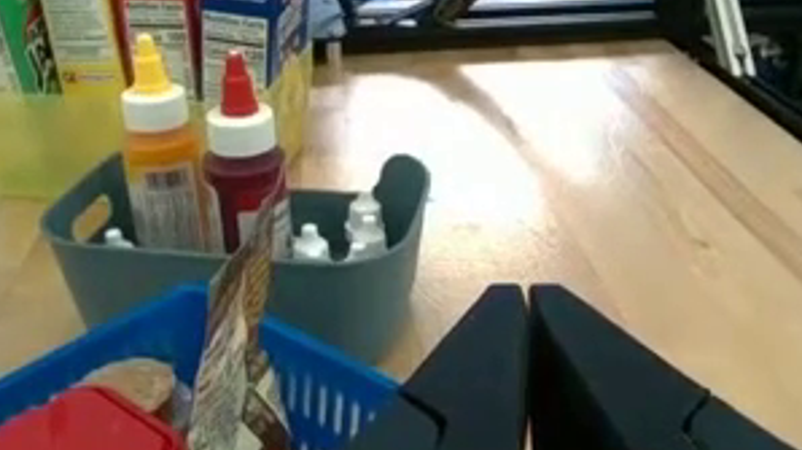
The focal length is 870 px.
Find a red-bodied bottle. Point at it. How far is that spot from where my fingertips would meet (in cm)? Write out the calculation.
Where the fingertips would meet: at (519, 323), depth ~ 11.0 cm
Red-bodied bottle: at (243, 160), depth ~ 35.4 cm
Forward = object depth - fingertip depth = 35.4 - 11.0 = 24.4 cm
Right of the fingertips ~ -8.9 cm
Down from the fingertips ~ -2.3 cm
Straight-line distance = sqrt(forward**2 + right**2 + down**2) = sqrt(24.4**2 + (-8.9)**2 + (-2.3)**2) = 26.1 cm
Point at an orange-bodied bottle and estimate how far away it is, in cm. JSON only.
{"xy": [165, 152], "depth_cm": 38.2}
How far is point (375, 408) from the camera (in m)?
0.268
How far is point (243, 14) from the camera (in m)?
0.469
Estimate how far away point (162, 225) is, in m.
0.393
